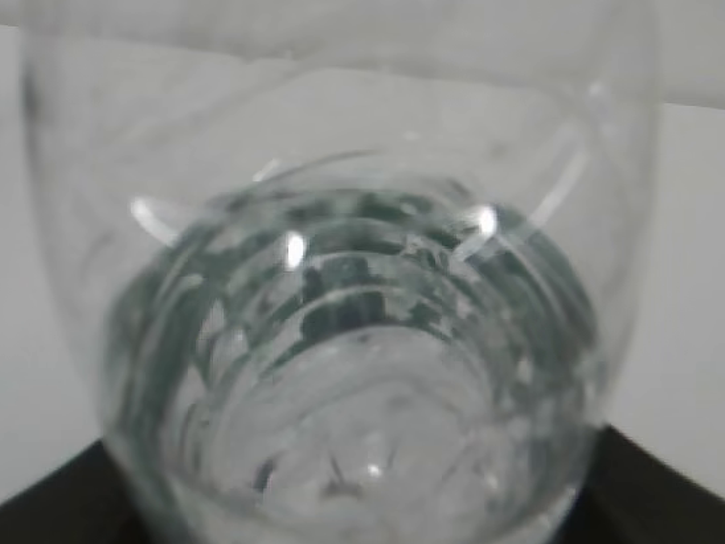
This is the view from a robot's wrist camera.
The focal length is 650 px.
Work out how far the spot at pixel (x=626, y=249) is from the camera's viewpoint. Estimated at 13.1 inches.
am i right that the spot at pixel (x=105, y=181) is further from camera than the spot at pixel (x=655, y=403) Yep.
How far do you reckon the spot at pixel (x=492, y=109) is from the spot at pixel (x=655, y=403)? Looks like 9.3 inches.
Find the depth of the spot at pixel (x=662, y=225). About 13.7 inches from the camera.
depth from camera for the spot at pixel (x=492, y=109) Its depth is about 17.0 inches.
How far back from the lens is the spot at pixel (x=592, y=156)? 15.5 inches or so.
